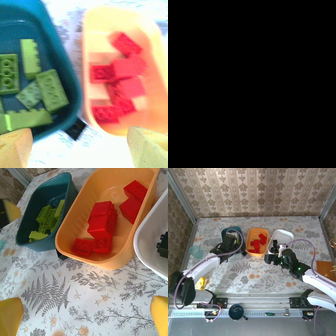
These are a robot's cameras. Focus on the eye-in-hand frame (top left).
range offset the teal tub at (70, 91) behind point (2, 123) (m) ... 0.059
range offset point (147, 104) behind point (84, 162) (m) ... 0.060
range offset point (150, 85) behind point (36, 91) (m) ... 0.061
range offset point (160, 84) behind point (150, 134) (m) ... 0.187
distance point (2, 123) to the teal tub at (70, 91) (m) ... 0.103
Distance (point (84, 162), point (36, 91)) (m) ... 0.142
